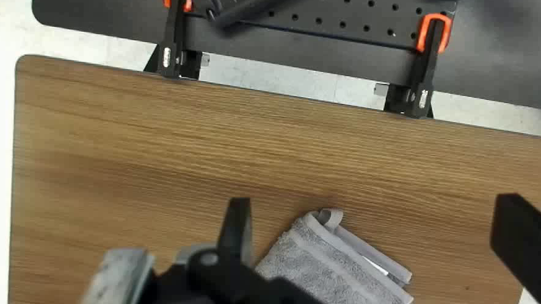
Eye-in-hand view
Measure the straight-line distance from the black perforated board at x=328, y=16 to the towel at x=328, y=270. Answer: roughly 0.295 m
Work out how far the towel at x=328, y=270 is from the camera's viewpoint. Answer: roughly 0.537 m
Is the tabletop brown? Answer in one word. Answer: Yes
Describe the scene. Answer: A wood-grain tabletop fills most of the view, with a folded grey cloth lying near the bottom. Dark gripper parts show at the lower and right edges. Along the top is a dark surface with a perforated black panel and black clamps with orange parts.
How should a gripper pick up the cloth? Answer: Pinch a raised fold or edge of the cloth between the fingers and lift it gently.
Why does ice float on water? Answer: Ice floats because water expands as it freezes, making ice less dense than liquid water.
